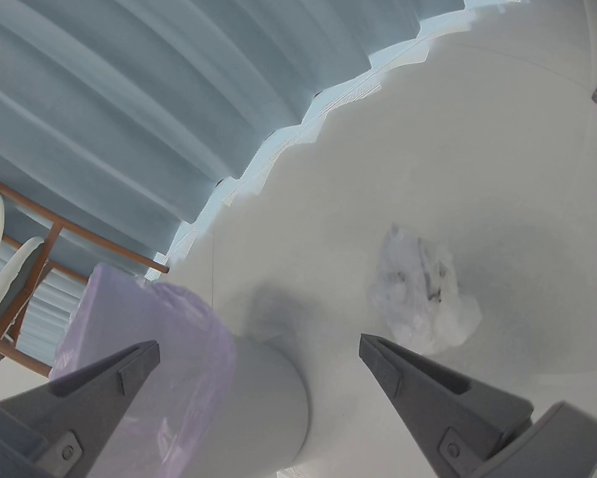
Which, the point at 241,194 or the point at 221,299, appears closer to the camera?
the point at 221,299

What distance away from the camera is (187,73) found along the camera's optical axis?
389mm

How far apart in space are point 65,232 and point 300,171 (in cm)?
76.4

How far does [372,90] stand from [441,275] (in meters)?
0.481

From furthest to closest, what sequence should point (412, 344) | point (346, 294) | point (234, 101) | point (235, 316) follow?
1. point (234, 101)
2. point (235, 316)
3. point (346, 294)
4. point (412, 344)

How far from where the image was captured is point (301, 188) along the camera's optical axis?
44.1 cm

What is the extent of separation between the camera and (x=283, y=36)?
0.372 metres

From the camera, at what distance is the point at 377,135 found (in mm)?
376

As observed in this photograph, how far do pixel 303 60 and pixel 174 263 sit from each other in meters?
0.702

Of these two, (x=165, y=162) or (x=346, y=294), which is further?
(x=165, y=162)

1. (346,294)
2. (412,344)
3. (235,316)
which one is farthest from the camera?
(235,316)

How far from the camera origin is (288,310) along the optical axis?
1.028ft

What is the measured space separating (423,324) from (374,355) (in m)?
0.112

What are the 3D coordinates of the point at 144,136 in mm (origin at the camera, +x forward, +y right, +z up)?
(446, -394, 272)

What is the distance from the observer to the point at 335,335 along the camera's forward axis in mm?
256

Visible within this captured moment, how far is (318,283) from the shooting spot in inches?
12.14

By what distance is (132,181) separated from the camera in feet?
1.484

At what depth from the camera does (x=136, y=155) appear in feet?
1.455

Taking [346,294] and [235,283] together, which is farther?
[235,283]

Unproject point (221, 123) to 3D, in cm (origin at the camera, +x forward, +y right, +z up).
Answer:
(48.2, -18.5, 29.0)

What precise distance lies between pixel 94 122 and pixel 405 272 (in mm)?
680

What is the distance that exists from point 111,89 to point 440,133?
2.232ft

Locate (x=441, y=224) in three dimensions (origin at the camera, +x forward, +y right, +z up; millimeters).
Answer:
(241, 171, 16)
